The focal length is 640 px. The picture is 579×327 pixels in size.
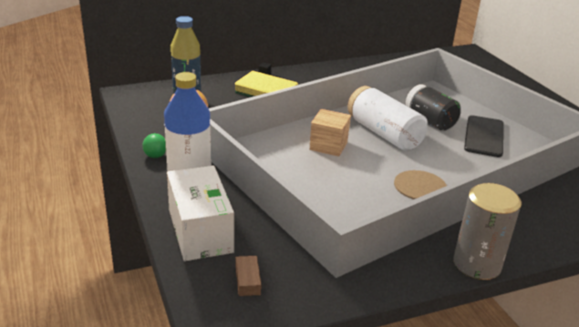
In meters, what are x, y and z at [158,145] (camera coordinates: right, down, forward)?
(-0.226, -0.031, 1.094)

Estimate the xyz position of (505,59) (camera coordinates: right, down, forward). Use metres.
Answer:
(0.520, -0.250, 1.562)

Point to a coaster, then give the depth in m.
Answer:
(418, 183), 1.081 m

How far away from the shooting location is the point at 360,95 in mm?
1220

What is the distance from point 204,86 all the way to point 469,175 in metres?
0.586

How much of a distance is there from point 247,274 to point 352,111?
495 millimetres

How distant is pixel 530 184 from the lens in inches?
42.92

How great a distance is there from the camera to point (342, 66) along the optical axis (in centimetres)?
149.5

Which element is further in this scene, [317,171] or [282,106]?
[282,106]

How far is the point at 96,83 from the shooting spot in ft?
4.769

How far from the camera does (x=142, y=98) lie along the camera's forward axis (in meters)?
1.310

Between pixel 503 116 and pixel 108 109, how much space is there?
0.795 metres

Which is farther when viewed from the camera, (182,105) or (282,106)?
(282,106)

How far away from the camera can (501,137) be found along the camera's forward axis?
4.002ft

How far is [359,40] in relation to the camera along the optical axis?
1660mm

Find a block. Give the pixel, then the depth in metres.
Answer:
(248, 276), 0.848 metres

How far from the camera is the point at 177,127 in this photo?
3.130 ft

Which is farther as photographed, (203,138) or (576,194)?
(576,194)

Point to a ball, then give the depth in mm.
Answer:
(154, 146), 1093 mm

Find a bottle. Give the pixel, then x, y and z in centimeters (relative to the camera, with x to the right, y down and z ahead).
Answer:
(185, 52), at (-20.0, -21.4, 122.2)

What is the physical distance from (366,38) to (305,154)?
622 millimetres
